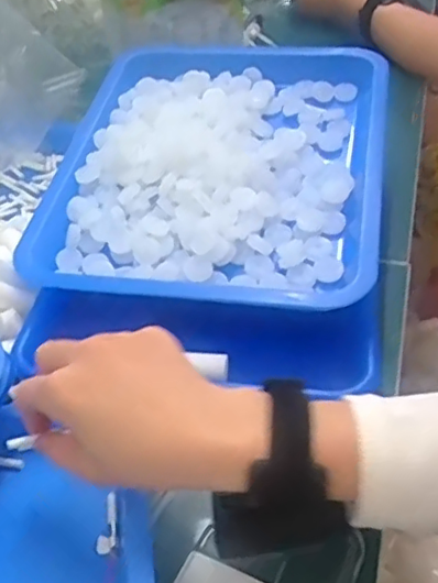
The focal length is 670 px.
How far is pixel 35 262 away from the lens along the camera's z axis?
0.495 m

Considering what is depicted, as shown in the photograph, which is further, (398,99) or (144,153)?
(398,99)

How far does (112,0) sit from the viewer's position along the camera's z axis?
745mm

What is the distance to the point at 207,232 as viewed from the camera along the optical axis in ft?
1.654

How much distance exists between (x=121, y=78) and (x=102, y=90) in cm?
2.2

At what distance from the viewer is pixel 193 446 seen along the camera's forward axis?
303 mm

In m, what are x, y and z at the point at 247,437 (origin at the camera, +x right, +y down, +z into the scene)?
(0.013, 0.066, 0.304)

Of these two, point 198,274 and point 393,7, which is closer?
point 198,274

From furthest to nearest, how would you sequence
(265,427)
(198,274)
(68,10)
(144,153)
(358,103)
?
(68,10)
(358,103)
(144,153)
(198,274)
(265,427)

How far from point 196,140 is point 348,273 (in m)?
0.181

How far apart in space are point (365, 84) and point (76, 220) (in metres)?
0.294

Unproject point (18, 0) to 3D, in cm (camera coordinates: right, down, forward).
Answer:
(-30.1, -43.7, 100.5)

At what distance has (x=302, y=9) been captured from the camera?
39.46 inches

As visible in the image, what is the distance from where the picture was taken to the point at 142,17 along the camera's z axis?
753mm

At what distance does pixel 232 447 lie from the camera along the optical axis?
0.990 feet

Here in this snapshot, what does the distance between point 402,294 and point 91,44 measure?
63.4cm

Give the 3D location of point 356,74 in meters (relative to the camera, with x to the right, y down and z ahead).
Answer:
(0.125, -0.199, 0.629)

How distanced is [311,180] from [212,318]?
0.159 meters

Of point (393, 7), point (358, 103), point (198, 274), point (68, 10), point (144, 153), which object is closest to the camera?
point (198, 274)

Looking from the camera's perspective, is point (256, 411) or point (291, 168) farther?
point (291, 168)

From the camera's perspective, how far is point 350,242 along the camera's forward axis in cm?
50.0

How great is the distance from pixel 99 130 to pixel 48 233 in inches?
4.74

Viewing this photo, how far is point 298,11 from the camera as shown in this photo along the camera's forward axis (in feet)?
3.303
